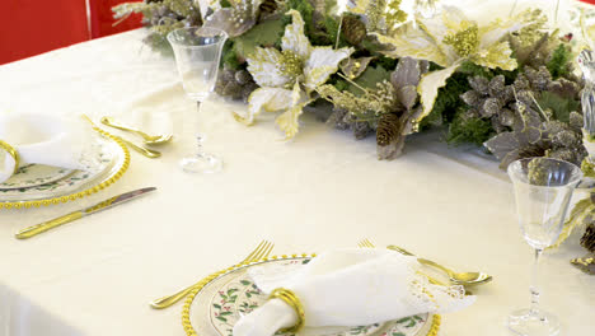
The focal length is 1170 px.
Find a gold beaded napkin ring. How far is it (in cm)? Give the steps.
Pixel: (293, 304)
Opposite edges: (280, 288), (300, 329)
Size in the image = √((300 − 280)² + (329 − 288)²) = 46 px
Real size ≈ 4.8 cm
Distance = focal length × real size ÷ size in the image = 1170 × 4.8 ÷ 46 = 122.1 cm
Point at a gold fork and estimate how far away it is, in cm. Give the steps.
Pixel: (184, 292)
Opposite edges: (153, 307), (273, 245)
Size in the image = √((273 − 153)² + (307 − 245)²) = 135 px
Real size ≈ 16.5 cm
Distance = focal length × real size ÷ size in the image = 1170 × 16.5 ÷ 135 = 143.0 cm
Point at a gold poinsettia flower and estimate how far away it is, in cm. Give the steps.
Pixel: (451, 47)
Opposite edges: (385, 54), (526, 23)
Size in the image = √((526 − 385)² + (54 − 23)²) = 144 px
Real size ≈ 20.2 cm
Distance = focal length × real size ÷ size in the image = 1170 × 20.2 ÷ 144 = 164.1 cm
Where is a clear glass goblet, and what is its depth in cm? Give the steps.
Pixel: (198, 82)
Opposite edges: (196, 27), (200, 172)
Size in the image = √((200 − 196)² + (172 − 27)²) = 145 px
Real size ≈ 20.1 cm
Distance = focal length × real size ÷ size in the image = 1170 × 20.1 ÷ 145 = 162.2 cm
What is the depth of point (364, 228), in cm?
148.4
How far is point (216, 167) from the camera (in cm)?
165.8
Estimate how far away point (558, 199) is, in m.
1.212
